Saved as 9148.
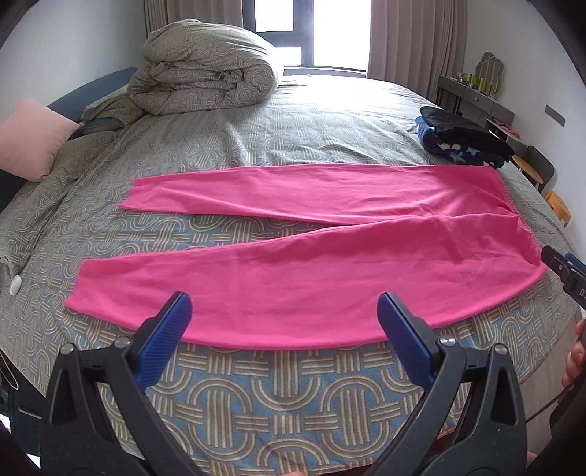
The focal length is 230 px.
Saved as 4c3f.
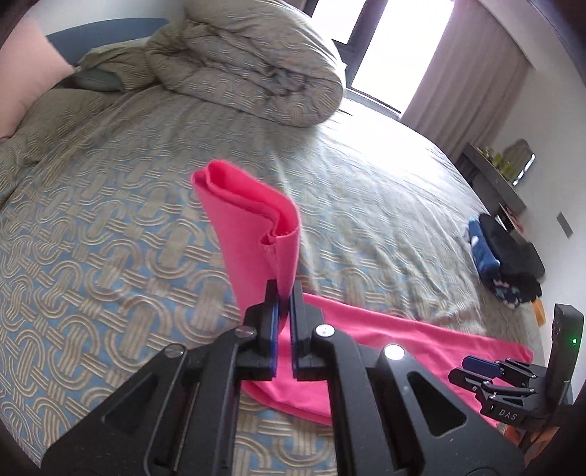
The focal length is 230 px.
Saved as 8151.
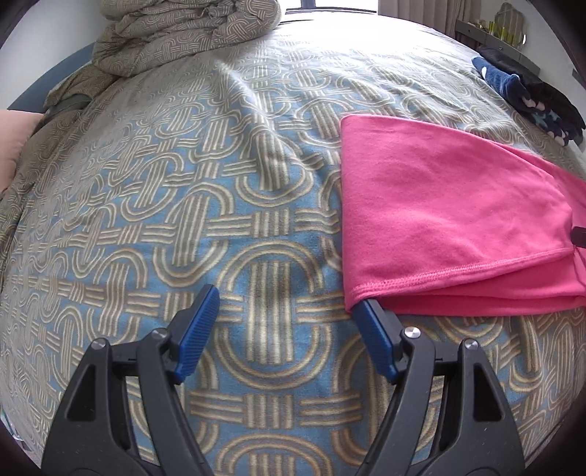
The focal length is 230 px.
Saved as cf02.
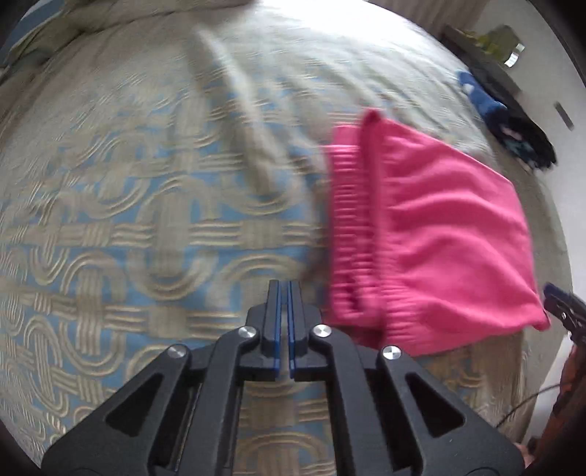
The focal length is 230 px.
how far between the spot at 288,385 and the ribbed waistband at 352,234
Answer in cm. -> 10.1cm
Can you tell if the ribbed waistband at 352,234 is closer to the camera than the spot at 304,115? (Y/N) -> Y
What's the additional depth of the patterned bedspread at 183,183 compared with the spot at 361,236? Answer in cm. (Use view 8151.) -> 7.2cm
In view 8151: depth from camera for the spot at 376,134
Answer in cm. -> 14.8cm
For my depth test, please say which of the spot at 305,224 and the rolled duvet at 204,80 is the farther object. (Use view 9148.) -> The rolled duvet at 204,80
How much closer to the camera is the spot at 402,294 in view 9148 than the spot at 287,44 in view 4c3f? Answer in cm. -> 19.9cm
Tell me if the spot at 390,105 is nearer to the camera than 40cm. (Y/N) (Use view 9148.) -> N
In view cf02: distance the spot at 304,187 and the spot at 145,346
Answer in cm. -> 16.1cm
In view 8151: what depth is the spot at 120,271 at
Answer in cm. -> 14.6cm
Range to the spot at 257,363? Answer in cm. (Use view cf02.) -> 6.8cm
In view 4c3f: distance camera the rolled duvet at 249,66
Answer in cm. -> 47.8cm
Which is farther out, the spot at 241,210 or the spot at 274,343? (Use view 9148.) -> The spot at 241,210
